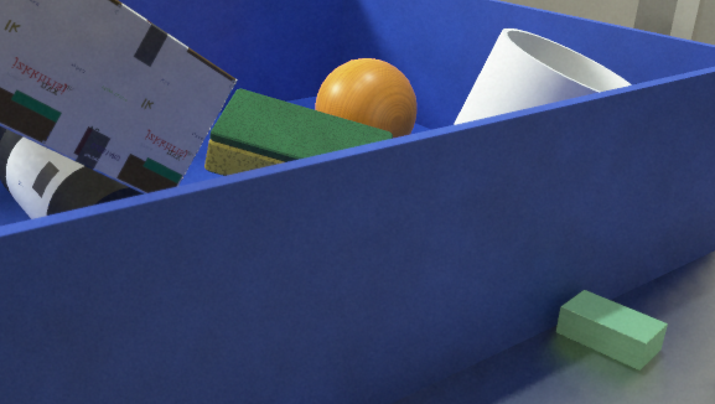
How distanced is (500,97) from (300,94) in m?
0.346

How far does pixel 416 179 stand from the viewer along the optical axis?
0.945 feet

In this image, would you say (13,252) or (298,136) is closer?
(13,252)

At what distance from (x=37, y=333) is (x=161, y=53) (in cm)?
14.2

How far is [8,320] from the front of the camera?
206mm

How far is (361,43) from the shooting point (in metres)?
0.716

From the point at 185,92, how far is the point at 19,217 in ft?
0.680

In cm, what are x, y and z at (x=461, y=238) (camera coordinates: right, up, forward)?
(4.3, -1.5, 31.8)

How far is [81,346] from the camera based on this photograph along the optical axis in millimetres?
223

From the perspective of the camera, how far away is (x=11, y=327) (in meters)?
0.207

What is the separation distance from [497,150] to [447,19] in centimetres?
33.4

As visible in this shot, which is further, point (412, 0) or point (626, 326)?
point (412, 0)

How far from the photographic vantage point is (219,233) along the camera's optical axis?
9.45 inches

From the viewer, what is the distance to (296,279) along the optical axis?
0.268 m

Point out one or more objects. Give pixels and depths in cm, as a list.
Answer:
- block (611, 329): 36.4 cm

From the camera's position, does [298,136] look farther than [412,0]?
No

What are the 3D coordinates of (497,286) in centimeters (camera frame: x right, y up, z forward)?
(6.4, -3.9, 34.7)

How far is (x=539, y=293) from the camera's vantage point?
1.217 ft
